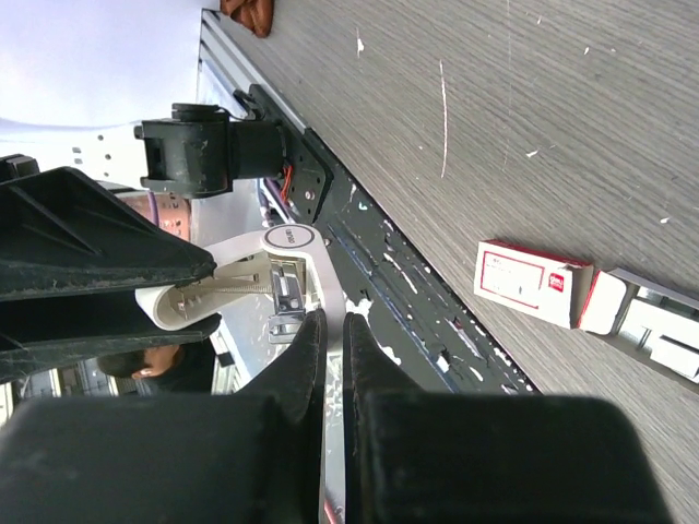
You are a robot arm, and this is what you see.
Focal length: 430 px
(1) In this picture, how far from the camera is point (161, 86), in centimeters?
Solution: About 67.3cm.
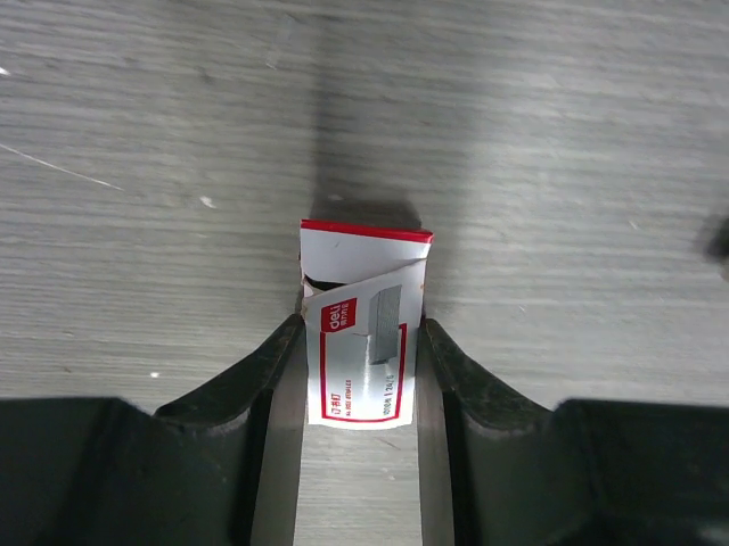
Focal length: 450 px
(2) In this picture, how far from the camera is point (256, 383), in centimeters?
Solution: About 8.9cm.
